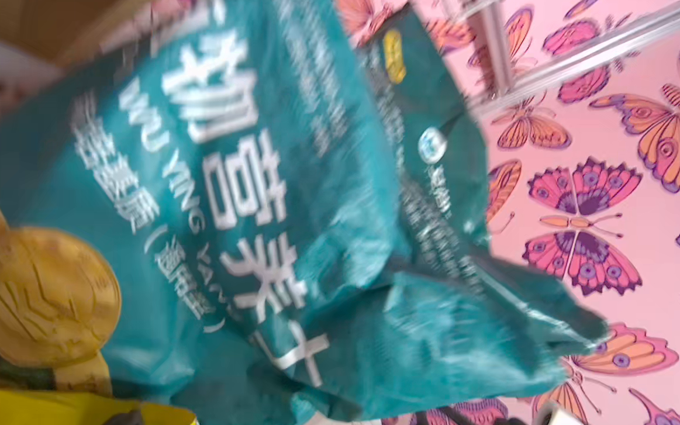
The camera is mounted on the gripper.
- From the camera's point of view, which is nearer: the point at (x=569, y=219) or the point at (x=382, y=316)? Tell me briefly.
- The point at (x=382, y=316), it seems.
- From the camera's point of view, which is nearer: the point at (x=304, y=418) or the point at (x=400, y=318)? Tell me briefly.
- The point at (x=400, y=318), it seems.
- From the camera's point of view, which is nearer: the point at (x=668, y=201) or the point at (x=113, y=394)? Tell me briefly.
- The point at (x=113, y=394), it seems.
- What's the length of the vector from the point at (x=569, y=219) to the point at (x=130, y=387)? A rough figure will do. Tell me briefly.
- It comes to 0.77 meters.
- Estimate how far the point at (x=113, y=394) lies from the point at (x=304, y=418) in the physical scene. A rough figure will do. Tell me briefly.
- 0.08 meters
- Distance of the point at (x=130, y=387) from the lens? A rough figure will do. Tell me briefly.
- It's 0.16 meters away.
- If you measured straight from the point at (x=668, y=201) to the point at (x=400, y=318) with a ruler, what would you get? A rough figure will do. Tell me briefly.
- approx 0.76 meters
